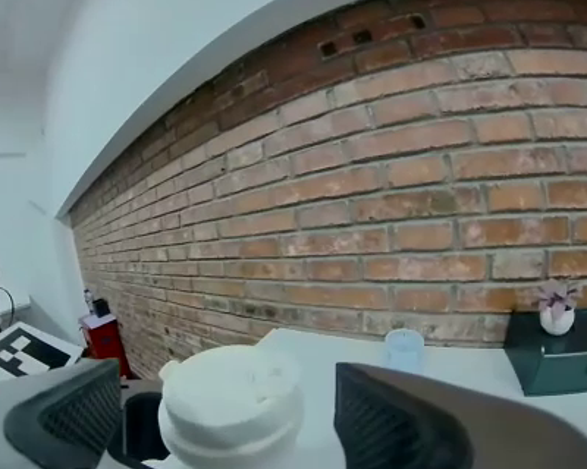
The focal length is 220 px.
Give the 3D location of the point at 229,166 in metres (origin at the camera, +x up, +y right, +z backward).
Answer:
(0.184, -0.162, -0.559)

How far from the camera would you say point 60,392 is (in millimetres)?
29

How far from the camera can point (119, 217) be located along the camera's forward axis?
34.11 inches

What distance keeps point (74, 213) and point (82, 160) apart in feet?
3.320

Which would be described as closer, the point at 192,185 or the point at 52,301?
the point at 192,185

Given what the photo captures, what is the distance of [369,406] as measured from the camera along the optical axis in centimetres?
6.2

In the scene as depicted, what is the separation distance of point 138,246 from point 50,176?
59.40 inches

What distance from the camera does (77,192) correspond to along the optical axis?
0.912 meters

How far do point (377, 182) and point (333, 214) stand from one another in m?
0.106

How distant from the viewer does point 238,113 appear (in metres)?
0.525

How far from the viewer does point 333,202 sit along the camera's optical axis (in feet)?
1.532

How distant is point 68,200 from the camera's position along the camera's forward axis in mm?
973

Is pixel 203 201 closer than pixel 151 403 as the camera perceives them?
No

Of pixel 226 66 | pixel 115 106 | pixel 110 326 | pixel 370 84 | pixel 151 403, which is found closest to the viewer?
pixel 151 403

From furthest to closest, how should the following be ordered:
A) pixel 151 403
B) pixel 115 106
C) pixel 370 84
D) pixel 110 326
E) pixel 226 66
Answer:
pixel 110 326, pixel 115 106, pixel 226 66, pixel 370 84, pixel 151 403

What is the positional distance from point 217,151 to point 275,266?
0.348 m

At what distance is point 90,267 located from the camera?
120.7 cm

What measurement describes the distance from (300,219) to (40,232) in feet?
7.434

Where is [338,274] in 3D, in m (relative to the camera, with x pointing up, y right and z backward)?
(-0.085, 0.097, -0.481)

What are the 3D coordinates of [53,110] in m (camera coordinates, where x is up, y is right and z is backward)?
(1.068, -1.754, -0.953)

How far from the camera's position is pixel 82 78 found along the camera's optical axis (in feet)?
2.137

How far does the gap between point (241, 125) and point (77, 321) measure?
2.257m

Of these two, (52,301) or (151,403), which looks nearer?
(151,403)
